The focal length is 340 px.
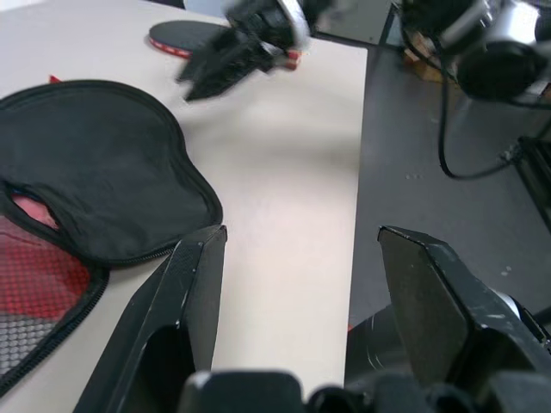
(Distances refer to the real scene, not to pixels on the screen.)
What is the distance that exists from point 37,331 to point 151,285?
0.18 m

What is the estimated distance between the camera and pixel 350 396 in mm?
56

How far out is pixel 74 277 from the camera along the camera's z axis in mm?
220

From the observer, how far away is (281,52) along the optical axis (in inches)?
11.34

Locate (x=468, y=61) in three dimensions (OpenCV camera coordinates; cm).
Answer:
(15.2, -11.7, 26.0)

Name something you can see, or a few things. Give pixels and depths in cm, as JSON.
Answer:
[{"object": "case", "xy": [95, 172], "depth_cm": 28.6}]

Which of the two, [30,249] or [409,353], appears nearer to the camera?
[409,353]

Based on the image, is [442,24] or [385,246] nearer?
[385,246]

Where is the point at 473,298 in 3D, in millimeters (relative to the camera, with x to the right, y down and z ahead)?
(38, 17, 63)

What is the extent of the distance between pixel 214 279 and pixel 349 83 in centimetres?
49.3

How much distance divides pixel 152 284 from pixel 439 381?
6.1cm

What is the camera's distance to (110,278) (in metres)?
0.23

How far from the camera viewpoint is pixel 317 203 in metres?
0.30

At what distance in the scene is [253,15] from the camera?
0.864 ft

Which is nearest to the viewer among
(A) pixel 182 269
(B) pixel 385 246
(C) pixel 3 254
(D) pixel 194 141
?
(A) pixel 182 269

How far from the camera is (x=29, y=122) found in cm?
32.5

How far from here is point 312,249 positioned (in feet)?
0.87

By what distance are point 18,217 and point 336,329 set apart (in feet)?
0.76
